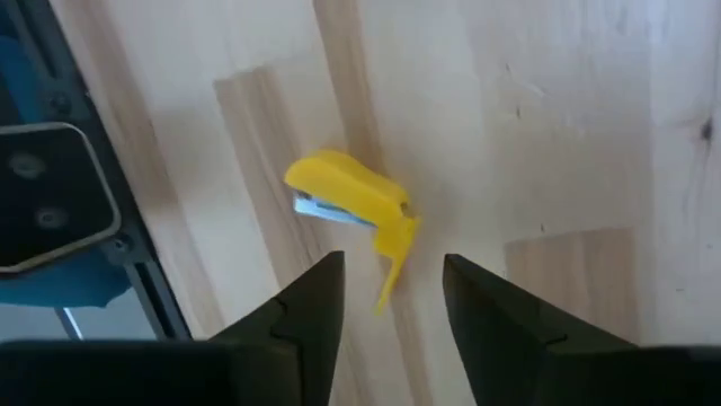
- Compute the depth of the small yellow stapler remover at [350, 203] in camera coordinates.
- Around 113 mm
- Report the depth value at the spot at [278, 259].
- Around 147 mm
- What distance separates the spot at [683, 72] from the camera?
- Around 96 mm
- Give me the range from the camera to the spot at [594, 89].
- Around 102 mm
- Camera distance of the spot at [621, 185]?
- Around 108 mm
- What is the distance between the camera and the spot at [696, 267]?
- Around 110 mm
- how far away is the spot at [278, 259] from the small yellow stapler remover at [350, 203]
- Around 50 mm
